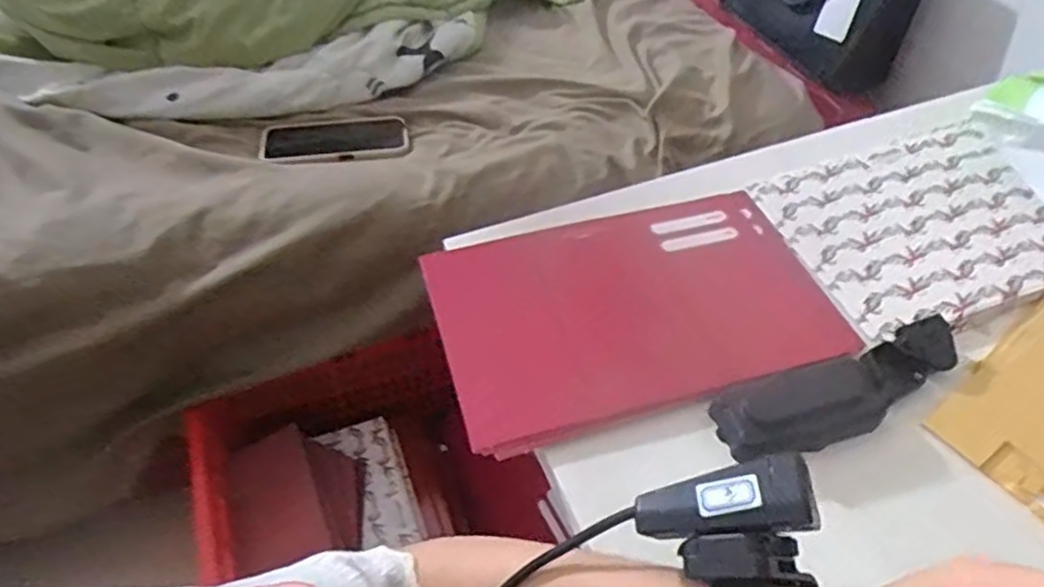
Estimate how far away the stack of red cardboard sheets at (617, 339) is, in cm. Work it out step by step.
Edge pixels: (449, 371), (808, 271)
Physical size ≈ 27.8 cm
Size in the image = √((808 - 449)² + (371 - 271)²) = 373 px
Focal length ≈ 690 px
Distance from the camera = focal length · physical size / size in the image = 690 · 27.8 / 373 = 51.4 cm
